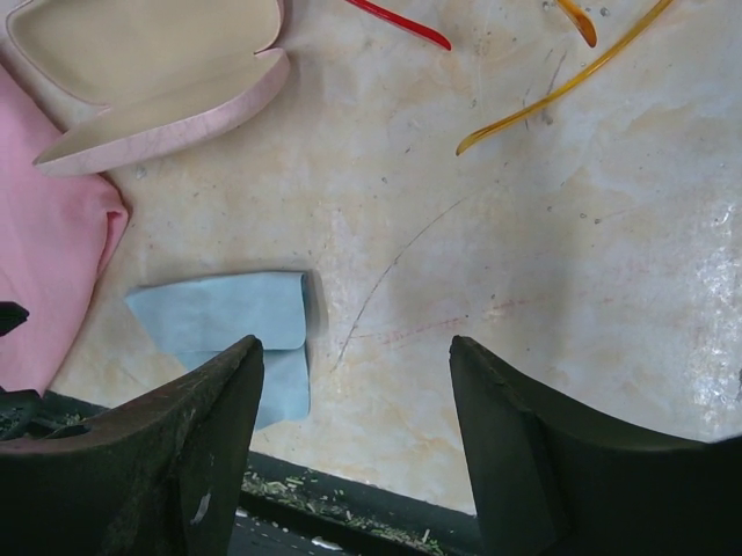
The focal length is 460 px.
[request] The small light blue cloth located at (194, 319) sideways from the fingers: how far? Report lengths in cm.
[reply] Roughly 10 centimetres left.
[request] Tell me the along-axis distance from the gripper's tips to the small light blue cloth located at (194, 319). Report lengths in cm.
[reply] Around 7 centimetres forward.
